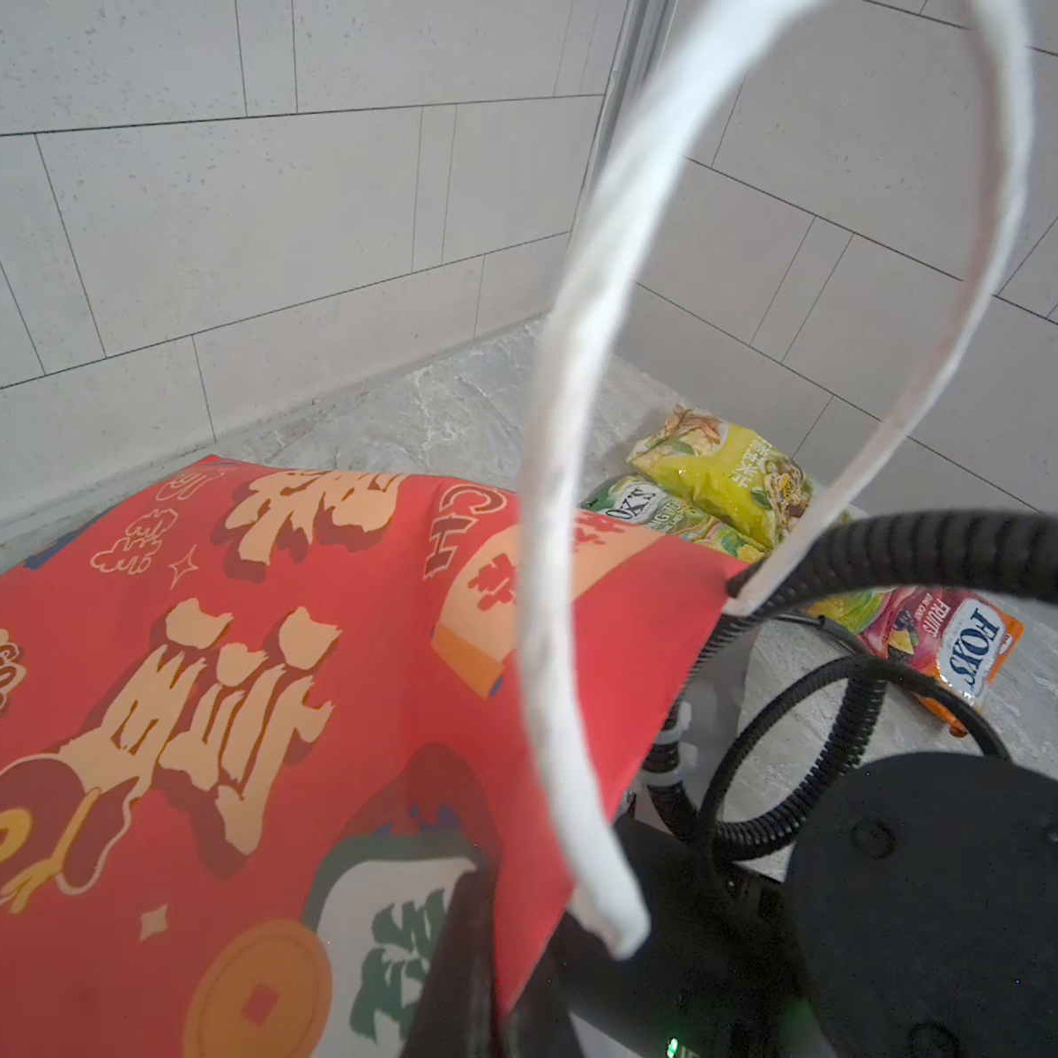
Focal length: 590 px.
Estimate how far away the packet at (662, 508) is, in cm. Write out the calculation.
Physical size ≈ 12.1 cm
Opposite edges: (599, 488), (743, 535)
Size in the image = sqrt((743 - 599)^2 + (535 - 488)^2) = 151 px
Depth = focal length * physical size / size in the image = 590 * 12.1 / 151 = 47.3 cm
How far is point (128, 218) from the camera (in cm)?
36.7
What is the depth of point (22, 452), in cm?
40.1
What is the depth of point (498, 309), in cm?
66.4
